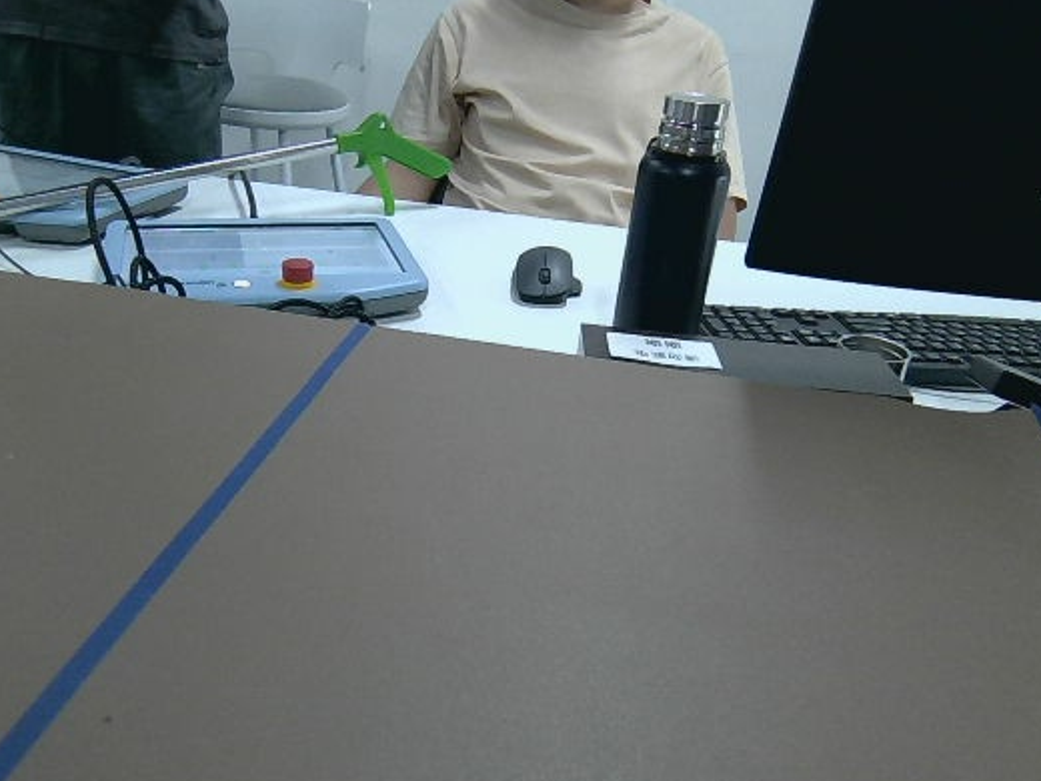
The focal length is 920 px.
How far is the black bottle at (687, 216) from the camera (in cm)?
69.8
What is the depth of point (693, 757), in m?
0.296
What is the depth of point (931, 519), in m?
0.435
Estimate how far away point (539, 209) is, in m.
1.369
